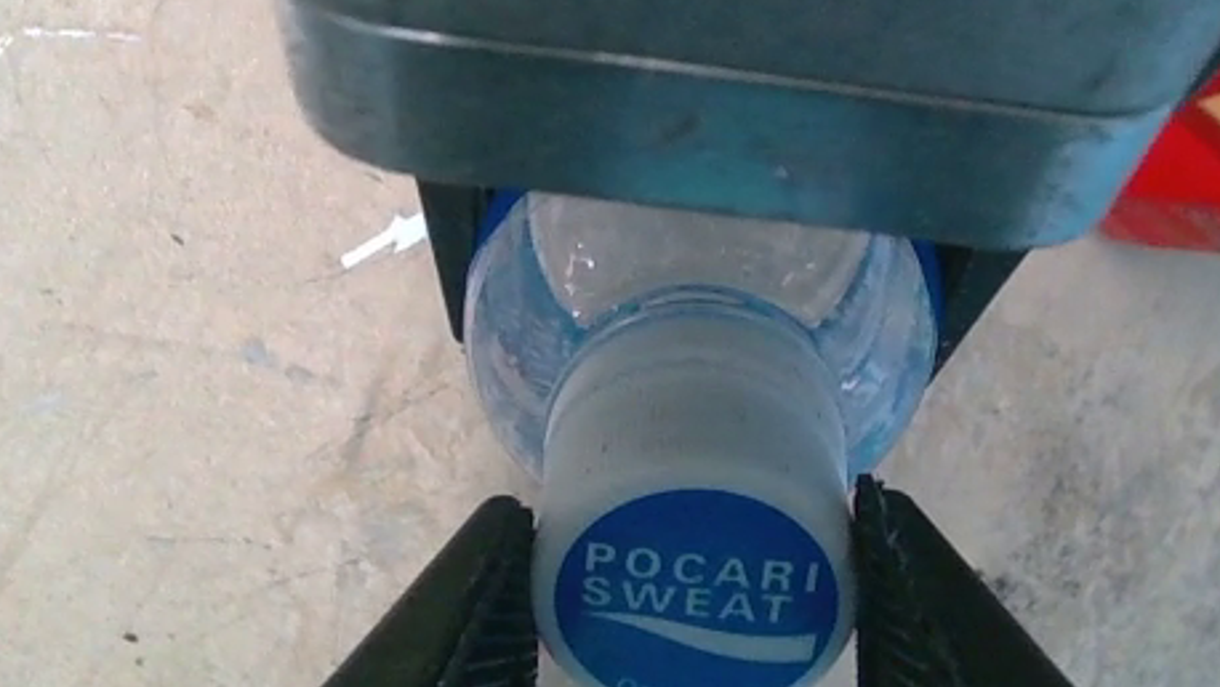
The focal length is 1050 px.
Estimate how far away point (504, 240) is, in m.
0.123
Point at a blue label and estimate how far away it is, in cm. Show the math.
Position in the image: (693, 597)
Endpoints: (555, 603), (837, 603)
Span in pixels = 837 - 555 = 282 px
Physical span ~ 2.4 cm
Distance = focal length * physical span / span in pixels = 1050 * 2.4 / 282 = 8.9 cm
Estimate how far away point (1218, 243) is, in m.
0.325
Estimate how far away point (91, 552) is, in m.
0.233
